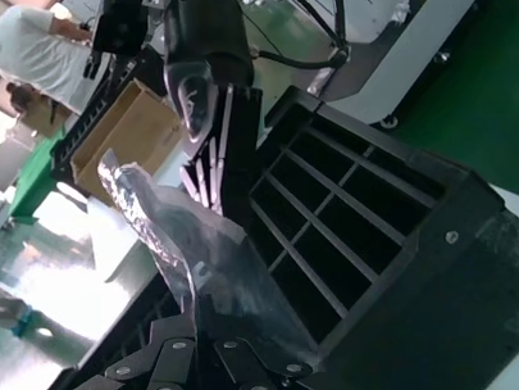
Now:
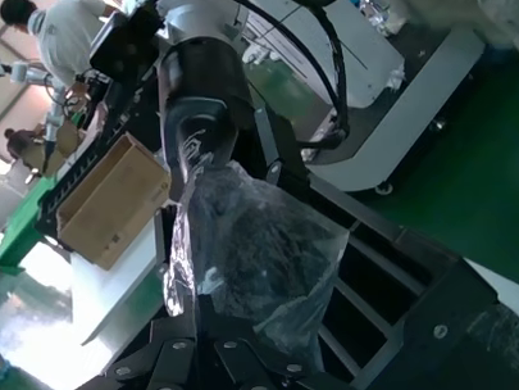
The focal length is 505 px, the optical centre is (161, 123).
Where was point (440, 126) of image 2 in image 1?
[444, 57]
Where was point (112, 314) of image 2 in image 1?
[132, 253]
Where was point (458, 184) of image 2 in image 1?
[462, 113]
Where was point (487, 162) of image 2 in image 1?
[491, 91]
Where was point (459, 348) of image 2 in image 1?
[469, 251]
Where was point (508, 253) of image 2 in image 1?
[510, 177]
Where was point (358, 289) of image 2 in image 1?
[373, 208]
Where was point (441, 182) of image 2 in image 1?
[445, 113]
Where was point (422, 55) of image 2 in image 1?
out of view
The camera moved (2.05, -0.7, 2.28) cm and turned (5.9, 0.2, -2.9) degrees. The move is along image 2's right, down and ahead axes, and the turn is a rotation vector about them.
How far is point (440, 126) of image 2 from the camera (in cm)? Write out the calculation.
In image 1: (444, 57)
Lens distortion: small
Corrected for the turn = (444, 57) rotated by (-5.9, -0.2, 2.9) degrees = (441, 124)
Disparity in y = 124 - 126 = -2 px, too small to triangulate
Depth by eye ≈ 163.7 cm
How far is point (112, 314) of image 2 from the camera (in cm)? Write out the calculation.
In image 1: (132, 253)
Lens distortion: small
Corrected for the turn = (132, 253) rotated by (-5.9, -0.2, 2.9) degrees = (121, 308)
Disparity in x = 121 - 112 = 9 px, too small to triangulate
Depth by eye ≈ 114.1 cm
